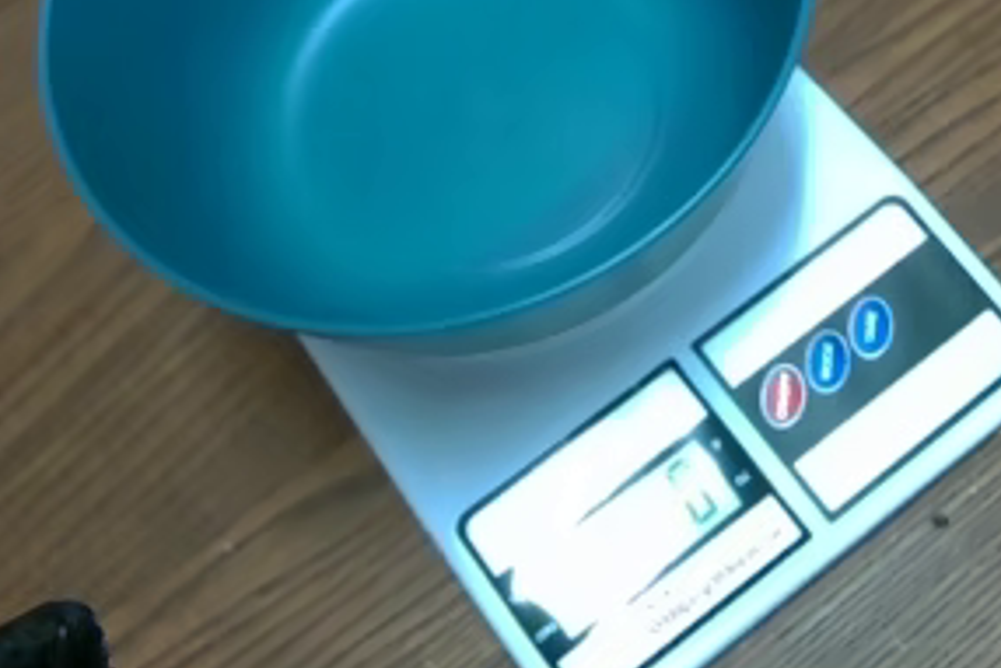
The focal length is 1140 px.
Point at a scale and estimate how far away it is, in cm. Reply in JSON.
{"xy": [649, 463], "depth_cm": 28.1}
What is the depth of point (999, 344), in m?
0.29
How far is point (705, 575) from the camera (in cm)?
27.3
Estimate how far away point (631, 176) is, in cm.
29.4
